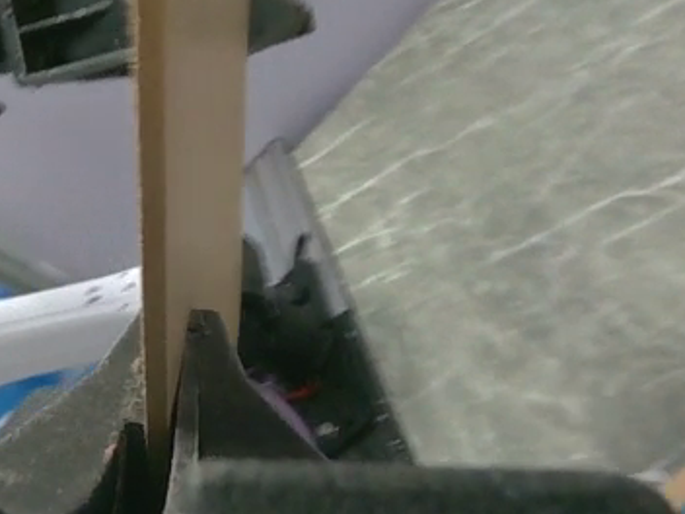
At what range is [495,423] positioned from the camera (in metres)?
0.58

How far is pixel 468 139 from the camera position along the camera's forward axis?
722 mm

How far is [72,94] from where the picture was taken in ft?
2.72

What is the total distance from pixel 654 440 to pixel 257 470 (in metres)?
0.51

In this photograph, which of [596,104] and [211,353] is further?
[596,104]

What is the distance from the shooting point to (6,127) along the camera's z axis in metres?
0.83

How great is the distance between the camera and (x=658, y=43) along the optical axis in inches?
24.59

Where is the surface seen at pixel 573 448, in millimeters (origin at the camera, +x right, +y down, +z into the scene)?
(134, 113, 533)

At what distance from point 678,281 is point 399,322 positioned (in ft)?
0.71

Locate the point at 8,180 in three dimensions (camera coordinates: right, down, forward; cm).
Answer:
(-36.0, -8.2, 86.6)

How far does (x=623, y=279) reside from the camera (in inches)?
22.11

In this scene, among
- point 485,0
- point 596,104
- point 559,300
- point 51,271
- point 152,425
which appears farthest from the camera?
point 51,271

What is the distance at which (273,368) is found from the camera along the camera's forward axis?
67.8 centimetres

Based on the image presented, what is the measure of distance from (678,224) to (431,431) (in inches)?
8.30

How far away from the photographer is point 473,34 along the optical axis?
779 mm

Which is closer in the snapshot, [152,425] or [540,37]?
[152,425]

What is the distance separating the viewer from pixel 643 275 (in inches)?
21.74

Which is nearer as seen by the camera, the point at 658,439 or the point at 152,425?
the point at 152,425

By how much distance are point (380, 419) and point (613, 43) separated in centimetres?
32.8

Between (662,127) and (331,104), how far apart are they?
15.86 inches

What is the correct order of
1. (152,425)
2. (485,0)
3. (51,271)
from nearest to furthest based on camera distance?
(152,425)
(485,0)
(51,271)

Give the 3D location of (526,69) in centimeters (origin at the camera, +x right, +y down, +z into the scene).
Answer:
(14.6, -15.3, 70.9)

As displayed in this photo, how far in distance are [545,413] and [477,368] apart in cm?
6.4
